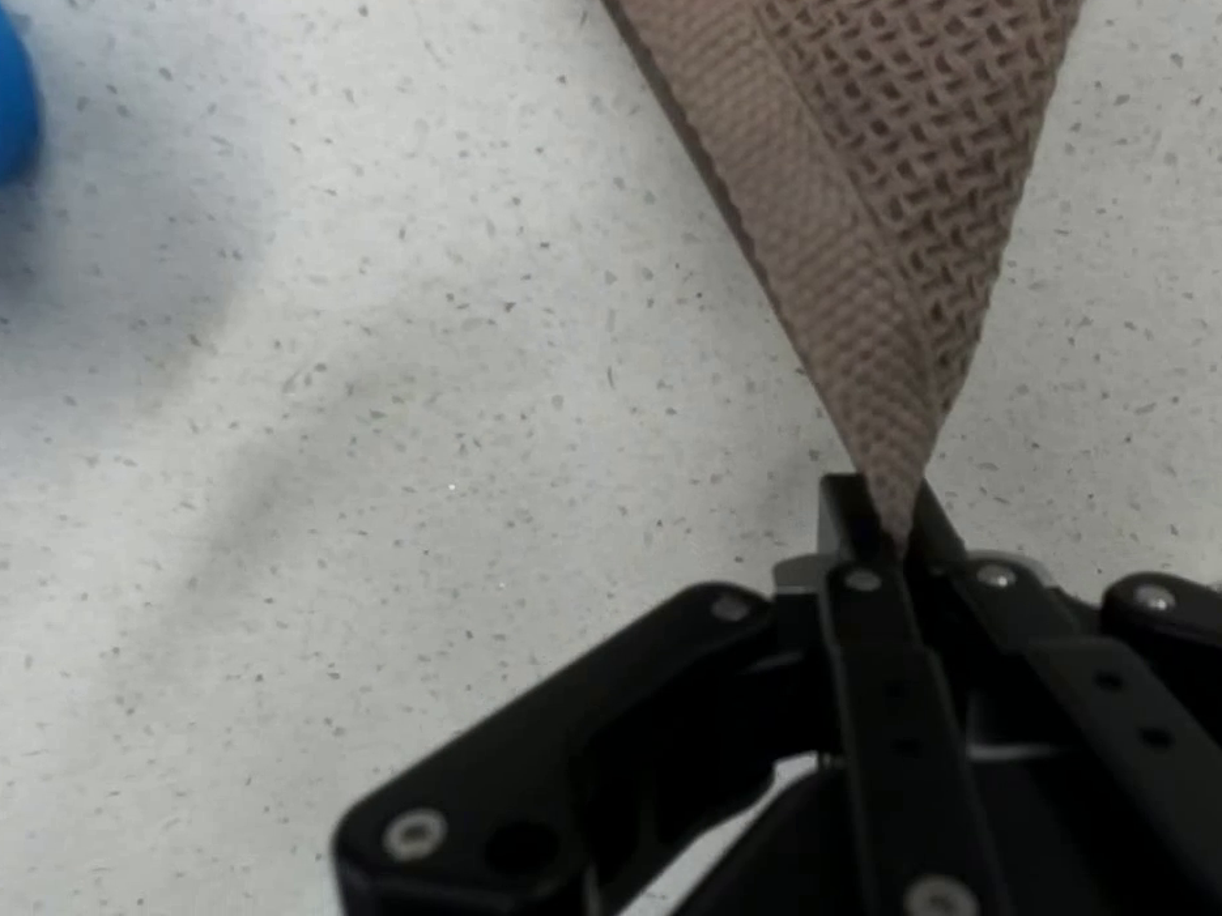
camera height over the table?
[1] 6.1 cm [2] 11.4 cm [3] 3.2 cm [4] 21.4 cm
4
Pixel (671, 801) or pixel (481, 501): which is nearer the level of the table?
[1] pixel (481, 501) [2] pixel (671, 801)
1
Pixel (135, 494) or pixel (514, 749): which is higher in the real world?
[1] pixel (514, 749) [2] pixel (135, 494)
1
